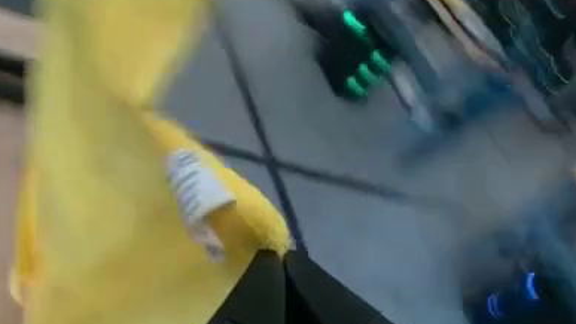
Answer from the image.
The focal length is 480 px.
<question>In this picture, how far from the camera is the point at (380, 217), in centimeters? Roughly is fine. Write numbers in words.</question>
<answer>Two hundred eighty-two centimetres.</answer>
<question>Tell me the distance between the camera and the point at (465, 46). I need it in centimeters. Roughly is fine. Write numbers in words.</question>
<answer>Three hundred forty-nine centimetres.</answer>
<question>What depth does the camera see the point at (541, 162) at, in centimeters? Roughly is fine. Write numbers in words.</question>
<answer>Three hundred forty-nine centimetres.</answer>
<question>Check whether the point at (451, 91) lies at a greater depth than the point at (250, 110). Write 1 for yes and 0 for no.</question>
<answer>1</answer>
<question>From the camera, how far is the point at (549, 143), in centimeters? Roughly is fine. Write numbers in words.</question>
<answer>Three hundred forty-seven centimetres.</answer>
<question>Give me the depth of the point at (567, 9). I need it in centimeters. Roughly is fine. Write numbers in words.</question>
<answer>Three hundred twenty centimetres.</answer>
